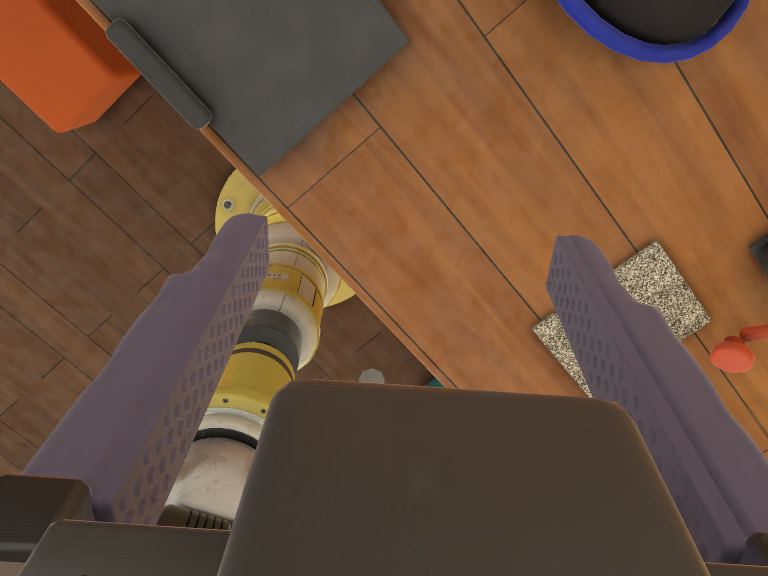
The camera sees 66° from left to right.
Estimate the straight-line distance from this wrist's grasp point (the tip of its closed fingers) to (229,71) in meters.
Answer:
0.479

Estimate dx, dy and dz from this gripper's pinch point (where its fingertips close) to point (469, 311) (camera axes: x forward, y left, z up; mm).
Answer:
(561, -99, -40)

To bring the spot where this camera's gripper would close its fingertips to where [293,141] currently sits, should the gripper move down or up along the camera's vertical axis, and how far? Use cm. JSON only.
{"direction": "up", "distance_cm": 14.0}

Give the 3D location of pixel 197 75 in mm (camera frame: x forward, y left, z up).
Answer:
(574, 183, 208)

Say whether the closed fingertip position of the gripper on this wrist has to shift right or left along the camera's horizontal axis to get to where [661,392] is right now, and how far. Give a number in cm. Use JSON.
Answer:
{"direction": "right", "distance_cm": 4.2}

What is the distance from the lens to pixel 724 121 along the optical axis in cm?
64.4

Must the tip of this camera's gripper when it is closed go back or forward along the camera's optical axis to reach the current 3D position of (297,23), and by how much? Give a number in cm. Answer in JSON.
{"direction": "forward", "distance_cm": 39.0}

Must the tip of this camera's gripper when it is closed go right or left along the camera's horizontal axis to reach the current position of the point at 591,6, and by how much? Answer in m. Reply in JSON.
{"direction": "right", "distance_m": 0.174}

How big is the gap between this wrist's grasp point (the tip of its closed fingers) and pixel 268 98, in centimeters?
46.9

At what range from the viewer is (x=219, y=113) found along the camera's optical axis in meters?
0.589

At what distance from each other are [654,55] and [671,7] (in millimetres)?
40

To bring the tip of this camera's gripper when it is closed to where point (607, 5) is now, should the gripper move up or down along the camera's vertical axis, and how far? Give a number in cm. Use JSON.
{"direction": "up", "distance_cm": 23.3}

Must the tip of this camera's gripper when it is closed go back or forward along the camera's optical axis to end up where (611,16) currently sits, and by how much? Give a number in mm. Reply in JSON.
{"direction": "forward", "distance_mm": 345}

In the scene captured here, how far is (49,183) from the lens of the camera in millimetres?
1401

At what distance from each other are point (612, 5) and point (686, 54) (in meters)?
0.092

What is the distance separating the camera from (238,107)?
0.587 metres

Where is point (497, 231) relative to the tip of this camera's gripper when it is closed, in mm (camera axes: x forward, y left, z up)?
(520, -126, 56)

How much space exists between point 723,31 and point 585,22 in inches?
5.84

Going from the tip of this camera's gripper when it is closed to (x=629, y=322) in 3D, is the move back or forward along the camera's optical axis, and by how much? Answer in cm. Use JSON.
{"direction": "back", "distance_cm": 4.5}

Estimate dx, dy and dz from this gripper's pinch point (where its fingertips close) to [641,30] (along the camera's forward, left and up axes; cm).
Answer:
(35.2, -22.1, 21.8)
